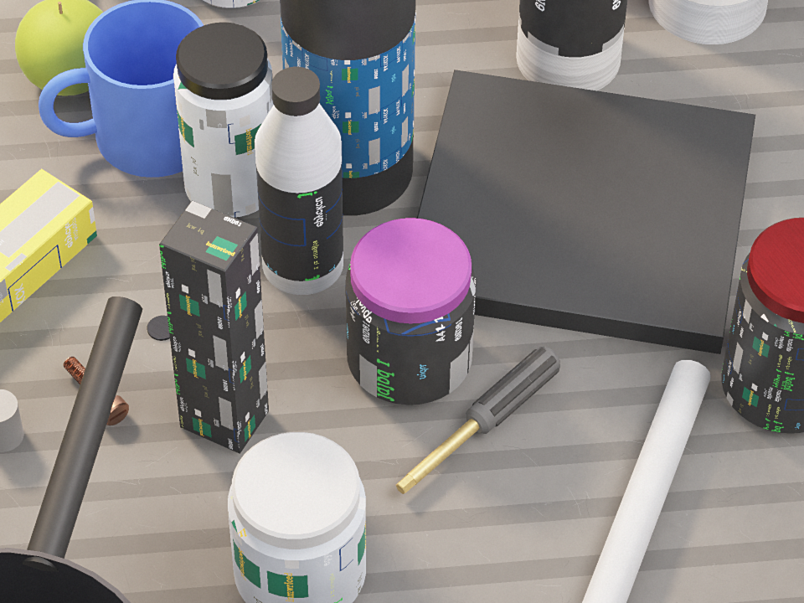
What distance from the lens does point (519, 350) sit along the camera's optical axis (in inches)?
62.66

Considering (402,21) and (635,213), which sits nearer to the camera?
(402,21)

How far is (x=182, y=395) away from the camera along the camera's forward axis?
4.986 ft

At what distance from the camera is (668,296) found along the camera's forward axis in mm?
1594

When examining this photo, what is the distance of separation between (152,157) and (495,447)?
0.326 metres

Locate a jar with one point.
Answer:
(409, 311)

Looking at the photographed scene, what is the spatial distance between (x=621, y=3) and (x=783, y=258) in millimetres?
288

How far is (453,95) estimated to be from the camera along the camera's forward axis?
1.703 metres

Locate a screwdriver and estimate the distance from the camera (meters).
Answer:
(492,408), 1.539 meters

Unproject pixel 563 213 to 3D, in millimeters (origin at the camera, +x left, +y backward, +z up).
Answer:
(-110, -1637, 60)

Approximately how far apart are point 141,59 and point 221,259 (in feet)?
1.148

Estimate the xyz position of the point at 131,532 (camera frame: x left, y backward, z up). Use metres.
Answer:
(0.169, -1.503, -0.144)

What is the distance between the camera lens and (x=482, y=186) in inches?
65.04

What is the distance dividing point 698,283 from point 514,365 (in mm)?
135

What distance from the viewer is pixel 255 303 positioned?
1457mm

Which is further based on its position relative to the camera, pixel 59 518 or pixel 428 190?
pixel 428 190

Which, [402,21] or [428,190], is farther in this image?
[428,190]

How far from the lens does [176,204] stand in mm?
1666

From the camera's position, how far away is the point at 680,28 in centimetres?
176.1
